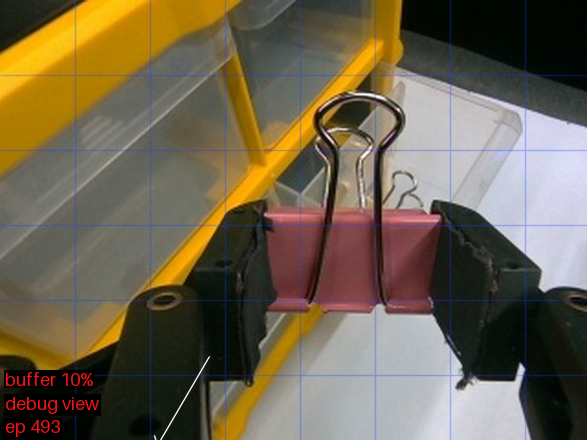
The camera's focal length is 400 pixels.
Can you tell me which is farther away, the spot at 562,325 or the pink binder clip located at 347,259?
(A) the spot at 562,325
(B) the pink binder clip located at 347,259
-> B
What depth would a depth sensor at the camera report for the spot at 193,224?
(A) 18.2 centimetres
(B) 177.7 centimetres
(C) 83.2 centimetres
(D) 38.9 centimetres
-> A
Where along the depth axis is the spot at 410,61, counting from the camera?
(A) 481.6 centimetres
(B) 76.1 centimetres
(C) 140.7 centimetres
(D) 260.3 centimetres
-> C
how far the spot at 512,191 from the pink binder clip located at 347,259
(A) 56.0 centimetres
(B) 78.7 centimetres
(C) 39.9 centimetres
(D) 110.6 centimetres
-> C
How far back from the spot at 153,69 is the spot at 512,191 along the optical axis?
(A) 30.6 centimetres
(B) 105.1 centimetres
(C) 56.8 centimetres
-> A
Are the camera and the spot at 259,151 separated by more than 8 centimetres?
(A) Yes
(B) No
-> A
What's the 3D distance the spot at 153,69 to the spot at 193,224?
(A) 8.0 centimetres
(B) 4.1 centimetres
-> A
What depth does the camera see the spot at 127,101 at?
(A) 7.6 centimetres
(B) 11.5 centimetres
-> B
